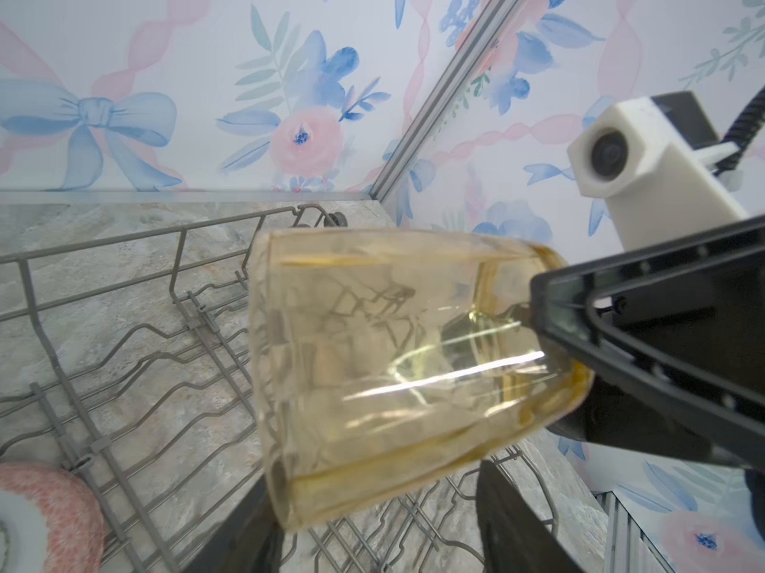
Moving forward 60 millimetres along where it's aimed, does the hand stay short of the pink patterned bowl seen at x=15, y=516? (yes/no) Answer: no
how far left-right is the pink patterned bowl seen at x=15, y=516 relative to the hand
In mm, please. Answer: left by 190
Homework: given the wrist camera view, must the robot's hand move up or down to point directly at the pink patterned bowl seen at x=15, y=516? Answer: down
